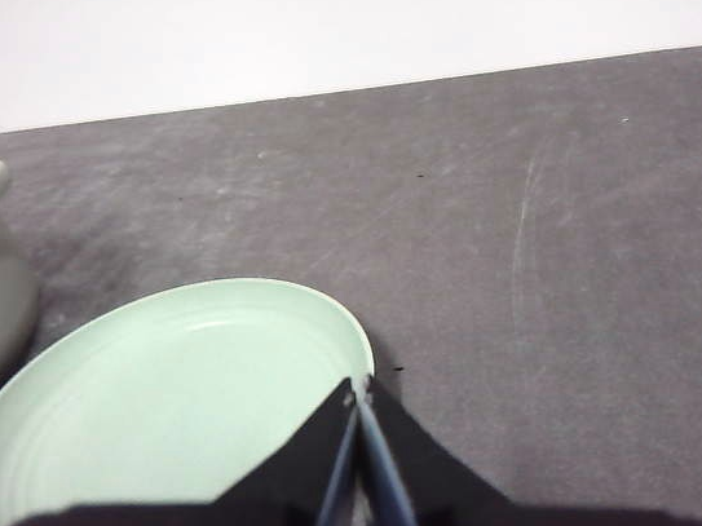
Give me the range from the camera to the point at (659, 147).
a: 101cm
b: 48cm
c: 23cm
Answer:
b
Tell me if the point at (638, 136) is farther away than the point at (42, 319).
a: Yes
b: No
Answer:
a
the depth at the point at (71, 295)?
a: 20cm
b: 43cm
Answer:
b
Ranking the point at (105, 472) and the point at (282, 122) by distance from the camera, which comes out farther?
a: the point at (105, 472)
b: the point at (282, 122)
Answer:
b
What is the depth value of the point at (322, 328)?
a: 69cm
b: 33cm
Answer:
b
